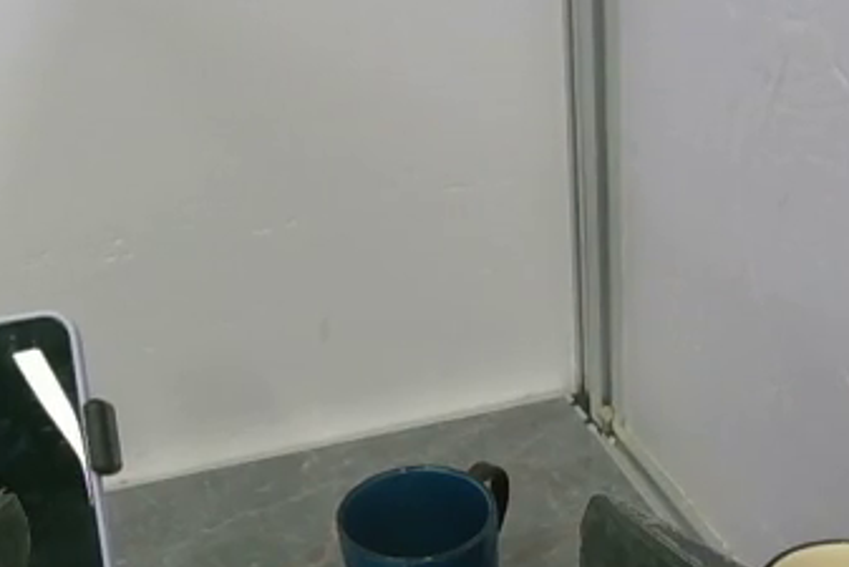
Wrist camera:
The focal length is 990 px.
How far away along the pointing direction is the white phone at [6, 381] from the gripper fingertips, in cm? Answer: The white phone at [6, 381] is 21.3 cm ahead.
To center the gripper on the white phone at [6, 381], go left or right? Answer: Left, judging by the image.
